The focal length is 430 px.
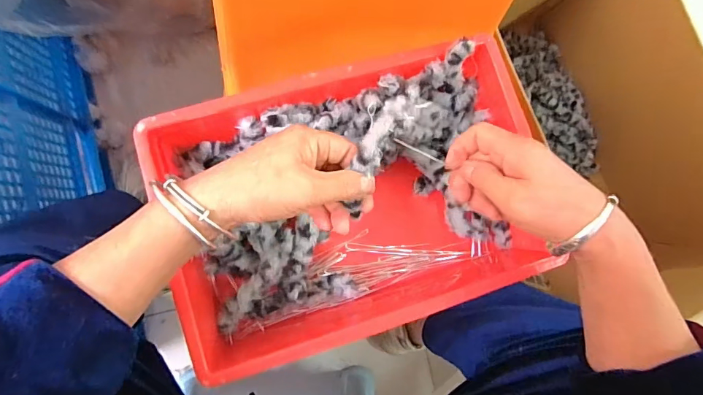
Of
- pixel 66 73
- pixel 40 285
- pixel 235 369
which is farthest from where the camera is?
pixel 66 73

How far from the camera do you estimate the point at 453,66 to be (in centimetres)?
42.4

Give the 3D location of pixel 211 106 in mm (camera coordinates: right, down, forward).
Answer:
(-133, -87, 402)

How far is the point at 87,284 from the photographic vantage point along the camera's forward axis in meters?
0.266

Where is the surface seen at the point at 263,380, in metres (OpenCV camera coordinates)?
(-0.153, 0.315, 0.764)

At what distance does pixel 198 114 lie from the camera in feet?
1.310

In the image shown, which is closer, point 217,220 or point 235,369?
point 217,220

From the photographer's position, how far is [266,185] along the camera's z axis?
0.296 m

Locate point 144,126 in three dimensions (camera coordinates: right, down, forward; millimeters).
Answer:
(-187, -65, 384)

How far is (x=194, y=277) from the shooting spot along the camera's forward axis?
41.4cm

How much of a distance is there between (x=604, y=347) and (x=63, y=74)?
804mm

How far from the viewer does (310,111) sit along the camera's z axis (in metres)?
0.436

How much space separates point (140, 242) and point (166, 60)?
0.581 m

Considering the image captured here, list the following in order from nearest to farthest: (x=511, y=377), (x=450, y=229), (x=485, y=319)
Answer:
(x=511, y=377), (x=450, y=229), (x=485, y=319)

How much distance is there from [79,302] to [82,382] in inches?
2.24

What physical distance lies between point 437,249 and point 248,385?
454mm

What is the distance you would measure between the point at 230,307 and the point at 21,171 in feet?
1.071

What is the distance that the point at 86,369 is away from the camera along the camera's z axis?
0.275m

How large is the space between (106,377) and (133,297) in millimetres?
61

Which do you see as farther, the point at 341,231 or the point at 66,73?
the point at 66,73

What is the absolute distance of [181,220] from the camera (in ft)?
0.937

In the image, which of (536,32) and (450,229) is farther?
(536,32)

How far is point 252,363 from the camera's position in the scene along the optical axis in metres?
0.387
